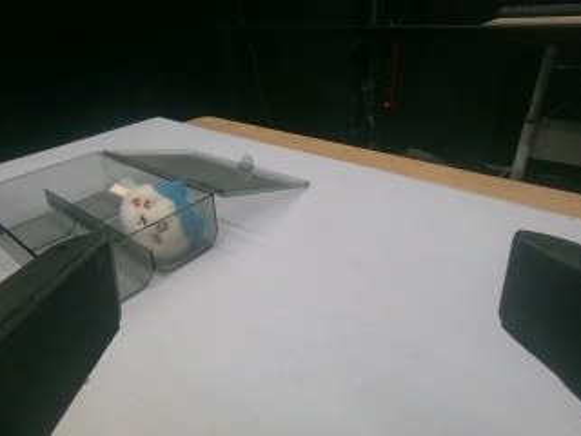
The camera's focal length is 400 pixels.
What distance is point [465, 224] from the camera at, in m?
0.337 m
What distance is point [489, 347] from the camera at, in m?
0.222 m
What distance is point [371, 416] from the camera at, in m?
0.186 m
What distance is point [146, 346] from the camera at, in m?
0.226 m
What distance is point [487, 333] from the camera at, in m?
0.232 m
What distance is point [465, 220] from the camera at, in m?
0.341 m
